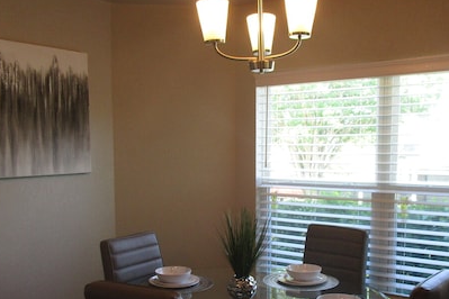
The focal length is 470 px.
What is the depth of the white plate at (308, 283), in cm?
254.1
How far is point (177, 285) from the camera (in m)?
2.498
